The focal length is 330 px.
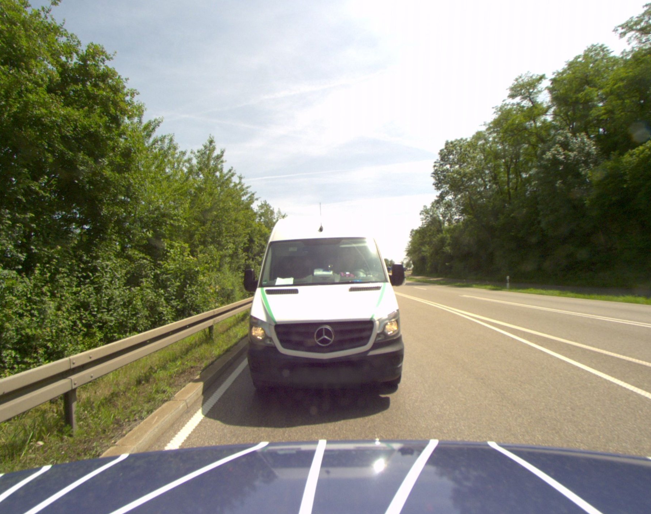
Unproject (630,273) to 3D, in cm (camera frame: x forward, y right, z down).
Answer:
(2285, 2104, 118)

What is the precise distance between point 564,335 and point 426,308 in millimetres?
6391

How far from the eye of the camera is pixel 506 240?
35.8 meters

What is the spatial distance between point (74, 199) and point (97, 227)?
44.6 inches

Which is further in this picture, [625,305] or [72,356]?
[625,305]

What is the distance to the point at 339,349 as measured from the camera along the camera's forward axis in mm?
3653

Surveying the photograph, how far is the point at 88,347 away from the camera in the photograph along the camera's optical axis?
652 centimetres

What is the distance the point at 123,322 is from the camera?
23.5 ft

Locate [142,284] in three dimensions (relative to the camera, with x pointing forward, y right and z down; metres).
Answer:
(9.07, -5.07, 0.78)

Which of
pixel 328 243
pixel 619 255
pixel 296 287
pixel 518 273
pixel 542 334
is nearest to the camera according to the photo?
pixel 328 243

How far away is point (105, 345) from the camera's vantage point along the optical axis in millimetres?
6920

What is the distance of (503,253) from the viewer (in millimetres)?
38992

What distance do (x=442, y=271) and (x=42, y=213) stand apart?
64.6 m

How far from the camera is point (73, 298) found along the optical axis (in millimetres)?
6452

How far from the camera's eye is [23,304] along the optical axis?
16.9 ft

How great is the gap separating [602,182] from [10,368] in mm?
28016

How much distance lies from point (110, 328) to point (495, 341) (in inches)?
334

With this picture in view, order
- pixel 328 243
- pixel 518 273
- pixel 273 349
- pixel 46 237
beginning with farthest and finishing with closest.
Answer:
pixel 518 273, pixel 46 237, pixel 328 243, pixel 273 349

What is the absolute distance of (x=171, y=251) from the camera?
10417 millimetres

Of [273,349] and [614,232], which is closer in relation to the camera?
[273,349]

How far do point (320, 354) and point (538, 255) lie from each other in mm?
36038

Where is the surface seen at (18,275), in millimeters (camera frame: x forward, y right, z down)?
(5719, -5367, 335)
